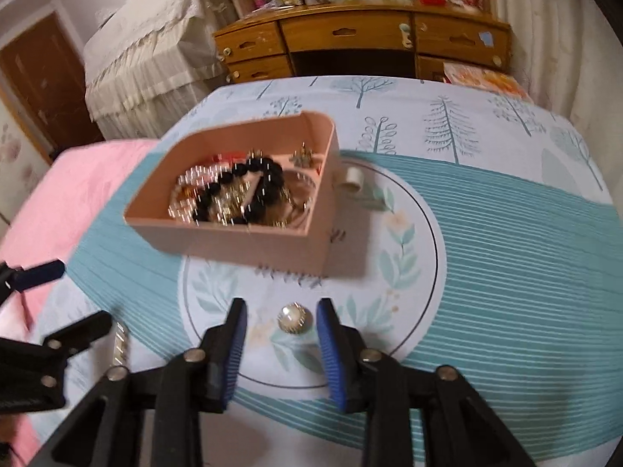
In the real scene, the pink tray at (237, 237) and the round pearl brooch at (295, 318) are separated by 6cm, point to point.
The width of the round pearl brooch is 2cm.
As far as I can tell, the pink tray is 16cm from the camera.
